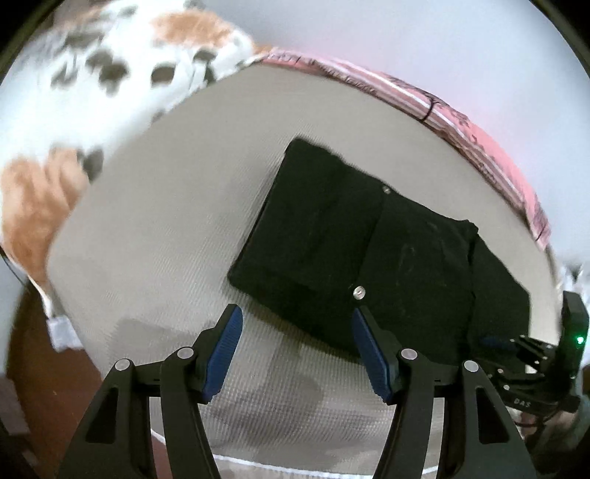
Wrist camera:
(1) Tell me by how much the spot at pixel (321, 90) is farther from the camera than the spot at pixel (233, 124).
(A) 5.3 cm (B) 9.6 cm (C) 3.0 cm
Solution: B
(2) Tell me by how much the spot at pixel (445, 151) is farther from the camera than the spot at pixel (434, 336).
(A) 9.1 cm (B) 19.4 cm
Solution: B
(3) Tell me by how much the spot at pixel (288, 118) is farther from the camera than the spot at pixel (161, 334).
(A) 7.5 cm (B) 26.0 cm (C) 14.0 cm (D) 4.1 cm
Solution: C
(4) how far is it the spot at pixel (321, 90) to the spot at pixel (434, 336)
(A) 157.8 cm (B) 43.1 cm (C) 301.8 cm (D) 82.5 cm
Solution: B
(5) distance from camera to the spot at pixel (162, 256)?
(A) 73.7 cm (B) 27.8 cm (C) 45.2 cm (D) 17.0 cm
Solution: D
